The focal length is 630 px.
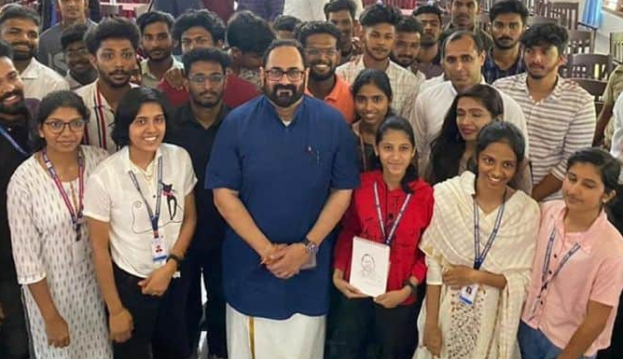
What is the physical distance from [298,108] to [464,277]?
80cm

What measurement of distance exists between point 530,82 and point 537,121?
17 cm

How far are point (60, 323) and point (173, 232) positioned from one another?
0.48 metres

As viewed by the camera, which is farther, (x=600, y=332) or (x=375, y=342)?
(x=375, y=342)

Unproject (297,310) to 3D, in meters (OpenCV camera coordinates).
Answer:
(-0.05, 0.48, 2.32)

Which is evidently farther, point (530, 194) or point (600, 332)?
point (530, 194)

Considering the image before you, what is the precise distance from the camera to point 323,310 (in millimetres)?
2343

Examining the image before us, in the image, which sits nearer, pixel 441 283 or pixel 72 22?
pixel 441 283

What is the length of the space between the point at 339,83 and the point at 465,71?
0.56 meters

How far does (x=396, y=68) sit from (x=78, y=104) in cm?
154

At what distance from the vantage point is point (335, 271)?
2352 mm

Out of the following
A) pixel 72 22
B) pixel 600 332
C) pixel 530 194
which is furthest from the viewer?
pixel 72 22

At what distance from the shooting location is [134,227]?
2118mm

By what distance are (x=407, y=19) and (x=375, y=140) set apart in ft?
3.96

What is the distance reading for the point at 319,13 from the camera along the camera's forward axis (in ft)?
14.9

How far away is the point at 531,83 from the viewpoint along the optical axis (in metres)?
2.59

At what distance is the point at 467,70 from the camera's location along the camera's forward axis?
8.28 ft

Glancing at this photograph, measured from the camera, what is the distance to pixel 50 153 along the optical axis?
2.07 metres

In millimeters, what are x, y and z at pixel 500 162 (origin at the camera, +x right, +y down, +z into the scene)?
(608, -54, 2027)

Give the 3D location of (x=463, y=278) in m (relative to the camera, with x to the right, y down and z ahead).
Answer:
(0.51, 0.33, 2.11)

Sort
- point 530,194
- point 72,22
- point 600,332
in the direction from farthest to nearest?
point 72,22, point 530,194, point 600,332

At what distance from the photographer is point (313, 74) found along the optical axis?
2760mm

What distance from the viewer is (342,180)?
2177mm
